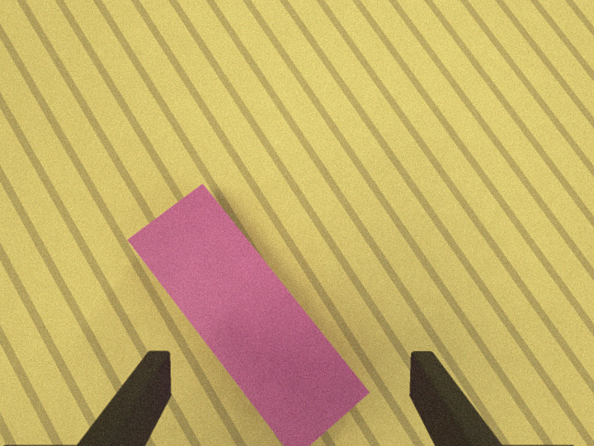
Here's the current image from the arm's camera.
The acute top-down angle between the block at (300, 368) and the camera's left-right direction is 51°.
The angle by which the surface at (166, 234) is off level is 0°.
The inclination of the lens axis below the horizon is 78°.
